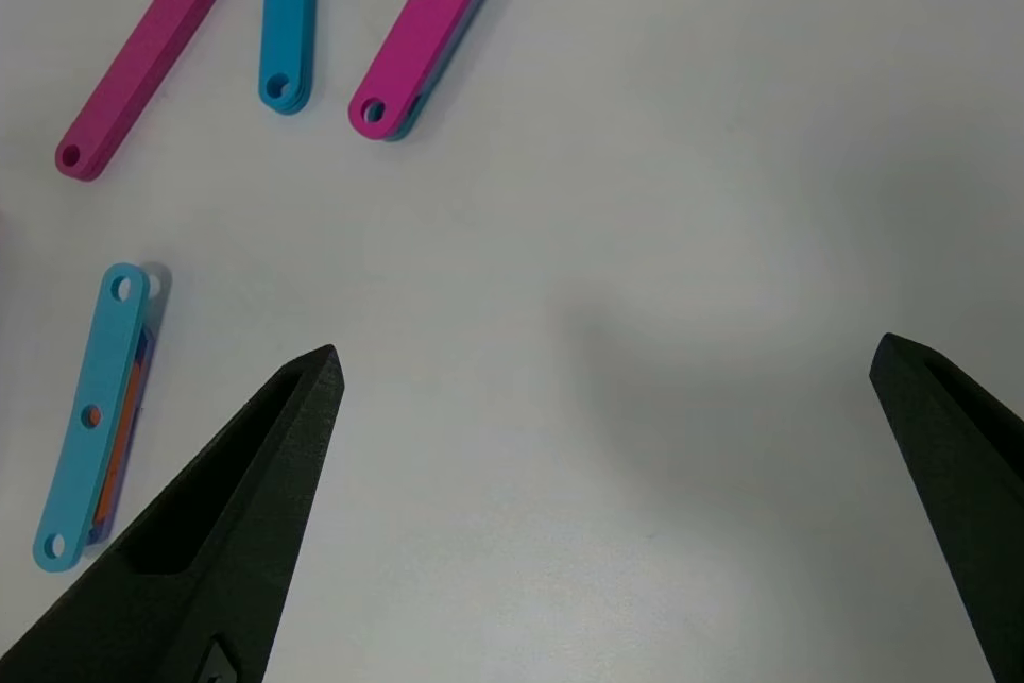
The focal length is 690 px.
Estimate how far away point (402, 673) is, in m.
0.233
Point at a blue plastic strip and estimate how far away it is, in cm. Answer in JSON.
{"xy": [117, 322], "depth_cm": 26.0}
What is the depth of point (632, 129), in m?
0.233
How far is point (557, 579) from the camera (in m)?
0.224
